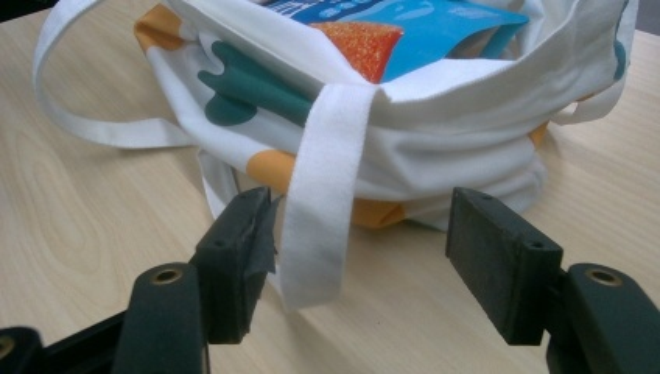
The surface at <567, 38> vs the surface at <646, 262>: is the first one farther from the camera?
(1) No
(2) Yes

(1)

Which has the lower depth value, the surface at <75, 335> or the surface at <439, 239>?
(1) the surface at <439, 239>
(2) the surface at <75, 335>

(2)

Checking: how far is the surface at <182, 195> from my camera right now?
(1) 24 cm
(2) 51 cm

(1)

